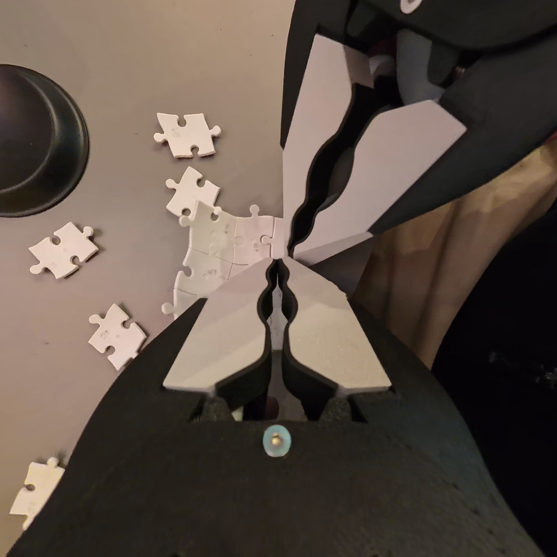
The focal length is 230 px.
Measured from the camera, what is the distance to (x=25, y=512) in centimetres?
14.0

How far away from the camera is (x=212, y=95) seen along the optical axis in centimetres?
15.2

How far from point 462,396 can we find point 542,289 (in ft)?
0.246

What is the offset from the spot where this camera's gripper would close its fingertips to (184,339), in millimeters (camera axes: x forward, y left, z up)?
(-66, 31, -30)

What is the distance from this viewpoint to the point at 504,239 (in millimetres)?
169

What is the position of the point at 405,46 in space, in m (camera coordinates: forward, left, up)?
(0.077, -0.042, 0.076)

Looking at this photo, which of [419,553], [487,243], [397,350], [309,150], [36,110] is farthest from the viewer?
[487,243]

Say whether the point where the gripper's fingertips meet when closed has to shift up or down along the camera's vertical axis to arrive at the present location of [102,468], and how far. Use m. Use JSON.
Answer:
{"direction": "down", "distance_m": 0.049}

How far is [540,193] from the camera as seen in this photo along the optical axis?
0.171 metres

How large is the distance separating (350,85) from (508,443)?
180mm

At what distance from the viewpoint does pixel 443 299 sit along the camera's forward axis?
6.63 inches

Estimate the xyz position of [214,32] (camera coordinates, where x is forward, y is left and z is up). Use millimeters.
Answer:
(152, 42, 161)

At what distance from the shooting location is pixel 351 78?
0.079 meters

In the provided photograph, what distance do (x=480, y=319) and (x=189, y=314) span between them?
174 millimetres

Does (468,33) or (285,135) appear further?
(285,135)

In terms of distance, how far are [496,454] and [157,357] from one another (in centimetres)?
17.5

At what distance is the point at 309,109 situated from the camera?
0.305 feet

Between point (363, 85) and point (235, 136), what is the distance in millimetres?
96

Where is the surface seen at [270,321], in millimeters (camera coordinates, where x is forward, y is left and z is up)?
(154, 5, -28)

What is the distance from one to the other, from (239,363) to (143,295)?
0.360 feet

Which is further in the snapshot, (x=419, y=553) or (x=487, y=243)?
(x=487, y=243)

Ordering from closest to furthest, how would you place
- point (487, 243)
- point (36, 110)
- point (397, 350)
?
point (397, 350)
point (36, 110)
point (487, 243)

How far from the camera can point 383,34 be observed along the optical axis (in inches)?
2.98

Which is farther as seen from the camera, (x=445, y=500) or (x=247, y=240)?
(x=247, y=240)

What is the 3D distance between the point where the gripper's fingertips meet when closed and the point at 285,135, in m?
0.066

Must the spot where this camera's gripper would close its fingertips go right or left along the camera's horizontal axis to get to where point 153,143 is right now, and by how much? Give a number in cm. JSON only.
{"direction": "left", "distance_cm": 8.0}

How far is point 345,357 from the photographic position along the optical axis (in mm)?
71
